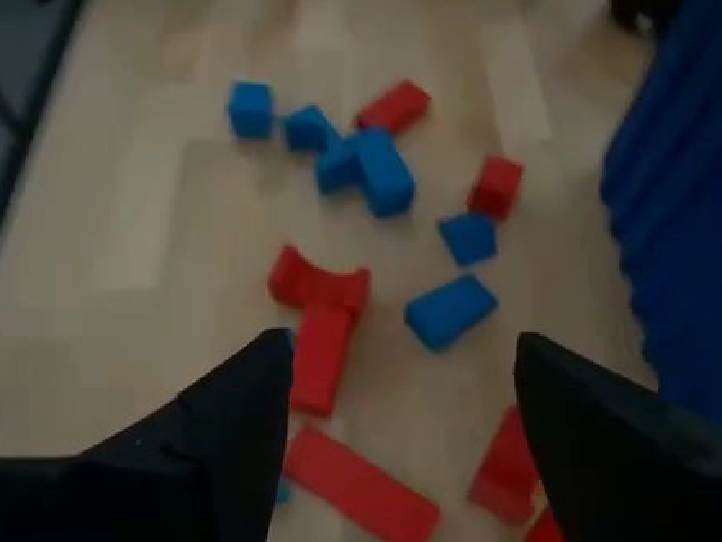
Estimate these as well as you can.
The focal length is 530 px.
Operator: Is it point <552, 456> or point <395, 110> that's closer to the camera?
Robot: point <552, 456>
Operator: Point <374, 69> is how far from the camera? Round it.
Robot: approx. 47 cm
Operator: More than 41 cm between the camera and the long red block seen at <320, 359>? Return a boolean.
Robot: false
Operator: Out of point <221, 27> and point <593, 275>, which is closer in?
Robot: point <593, 275>
